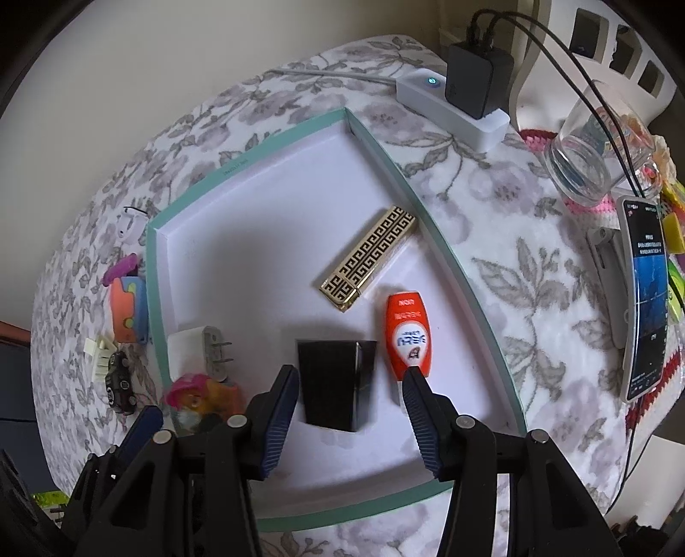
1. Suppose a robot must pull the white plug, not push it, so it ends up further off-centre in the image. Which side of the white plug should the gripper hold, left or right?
left
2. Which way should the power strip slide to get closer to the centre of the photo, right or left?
left
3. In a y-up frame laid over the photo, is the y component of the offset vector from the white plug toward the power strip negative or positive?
positive
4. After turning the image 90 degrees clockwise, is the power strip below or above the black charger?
below
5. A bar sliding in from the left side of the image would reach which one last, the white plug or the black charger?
the black charger
